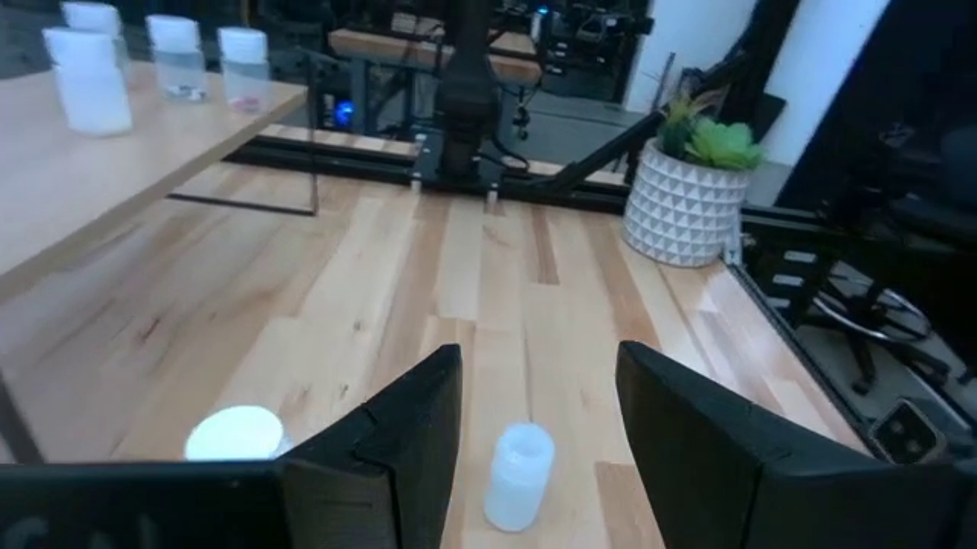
The Euclidean distance from the gripper fingertips to the small pale translucent bottle at (241, 40) is 40.4 centimetres.
Relative to my fingers, the pale translucent ribbed-cap medicine bottle at (174, 31) is on my left.
The gripper, to aim squarely at the pale translucent ribbed-cap medicine bottle at (174, 31), must move in the image up.
Ignoring sideways offset, the pale translucent ribbed-cap medicine bottle at (174, 31) is ahead of the fingertips along the approach axis by 33.5 centimetres.
